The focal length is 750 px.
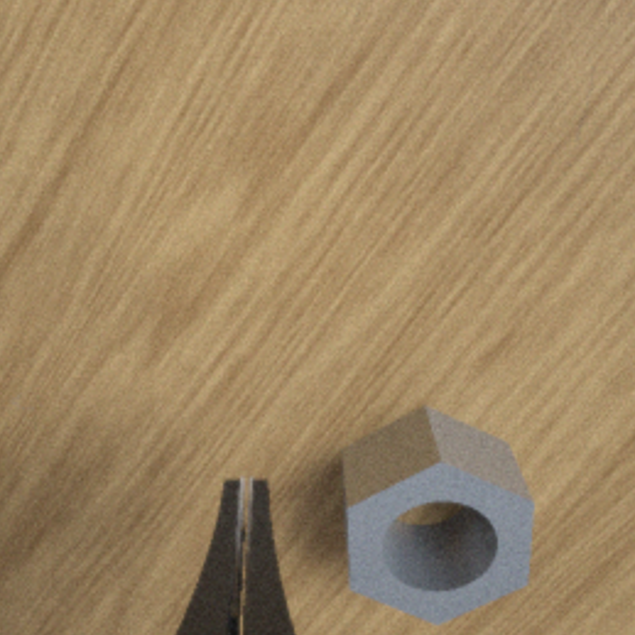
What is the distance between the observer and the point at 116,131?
0.14 m

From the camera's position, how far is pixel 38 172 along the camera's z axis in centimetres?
14.8

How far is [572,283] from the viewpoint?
163mm

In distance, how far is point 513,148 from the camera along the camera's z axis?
149 millimetres

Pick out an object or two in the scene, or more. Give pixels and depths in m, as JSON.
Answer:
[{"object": "nut", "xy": [449, 547], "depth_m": 0.184}]

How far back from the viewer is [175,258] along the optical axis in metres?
0.16

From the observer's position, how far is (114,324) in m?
0.16

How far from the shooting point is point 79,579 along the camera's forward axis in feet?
0.65

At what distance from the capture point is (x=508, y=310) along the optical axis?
6.53 inches
